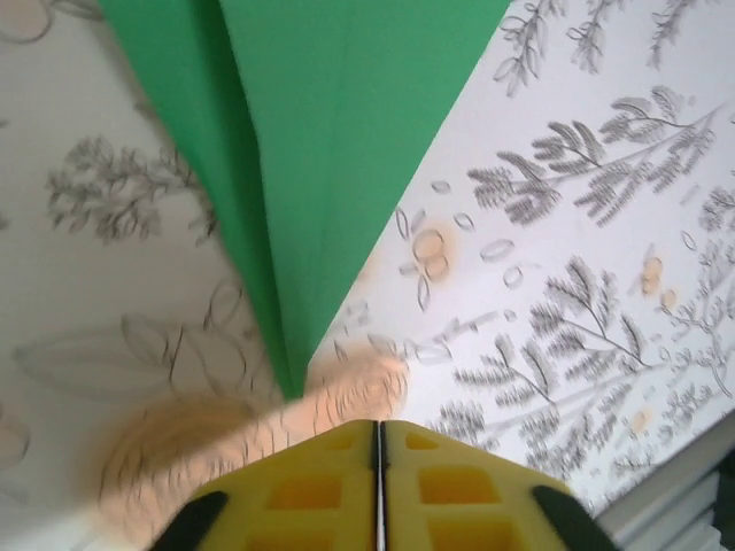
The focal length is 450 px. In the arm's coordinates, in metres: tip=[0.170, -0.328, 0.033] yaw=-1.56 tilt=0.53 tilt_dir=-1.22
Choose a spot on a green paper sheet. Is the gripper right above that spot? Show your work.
Green paper sheet: at (346, 86)
Where the gripper would land: (337, 393)
Offset right in the picture ≈ -0.001 m
Offset up in the picture ≈ 0.070 m
Picture right, in the arm's axes = (cos(yaw), sin(yaw)) = (cos(-1.56), sin(-1.56)) = (0.011, -1.000)
Picture up, in the arm's axes = (-sin(yaw), cos(yaw)) = (1.000, 0.011)
Move = offset right × picture right + offset up × picture up = -0.001 × (0.011, -1.000) + 0.070 × (1.000, 0.011) = (0.070, 0.002) m
Goal = tip + move = (0.170, -0.328) + (0.070, 0.002) = (0.240, -0.326) m
Distance to move = √(0.070² + 0.002²) = 0.070 m
Lined up (within 0.02 m)? 0.070 ≥ 0.02, so no
